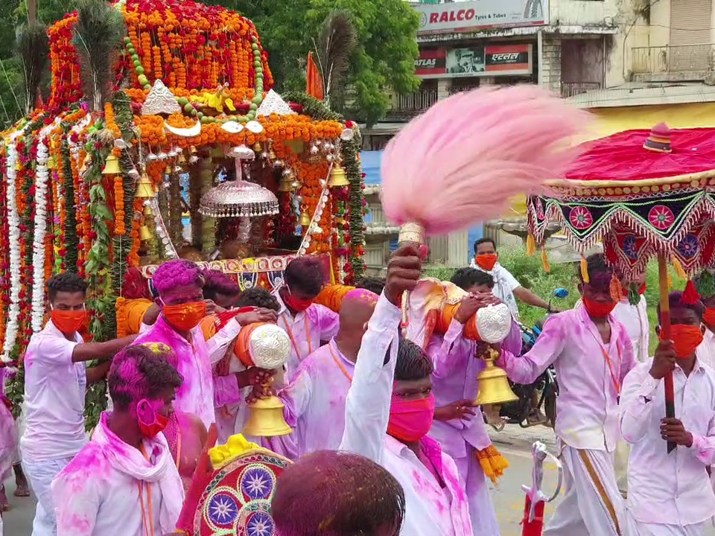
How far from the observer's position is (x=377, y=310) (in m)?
3.12

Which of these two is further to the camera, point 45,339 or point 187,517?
point 45,339

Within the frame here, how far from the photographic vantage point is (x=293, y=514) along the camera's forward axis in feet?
7.16

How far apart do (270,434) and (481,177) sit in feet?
6.84

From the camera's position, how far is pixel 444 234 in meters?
3.44

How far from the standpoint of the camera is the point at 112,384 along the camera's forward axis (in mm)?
3769

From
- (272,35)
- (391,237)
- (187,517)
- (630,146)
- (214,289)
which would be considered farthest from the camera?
(272,35)

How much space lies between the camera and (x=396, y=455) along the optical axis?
3538 mm

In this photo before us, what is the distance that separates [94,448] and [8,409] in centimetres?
436

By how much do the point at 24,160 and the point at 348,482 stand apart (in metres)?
6.44

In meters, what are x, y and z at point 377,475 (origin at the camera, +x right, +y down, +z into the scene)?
(0.04, 0.43, 2.25)

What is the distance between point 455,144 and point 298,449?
2.32 metres

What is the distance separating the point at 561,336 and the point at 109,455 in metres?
3.21

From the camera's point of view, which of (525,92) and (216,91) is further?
(216,91)

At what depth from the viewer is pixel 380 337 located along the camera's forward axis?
10.1ft

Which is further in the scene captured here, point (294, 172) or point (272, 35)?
point (272, 35)

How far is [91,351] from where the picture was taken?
5.74 metres

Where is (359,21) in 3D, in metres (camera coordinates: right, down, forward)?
(0.04, -4.98, 21.88)

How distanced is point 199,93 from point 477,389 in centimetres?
309

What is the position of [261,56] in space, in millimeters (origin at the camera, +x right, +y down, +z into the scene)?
(-736, -1628, 8323)

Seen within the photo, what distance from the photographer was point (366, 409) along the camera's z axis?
3.17 metres

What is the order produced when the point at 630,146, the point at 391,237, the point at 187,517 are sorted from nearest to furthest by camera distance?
the point at 187,517 < the point at 630,146 < the point at 391,237

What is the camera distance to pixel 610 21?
28.6 metres
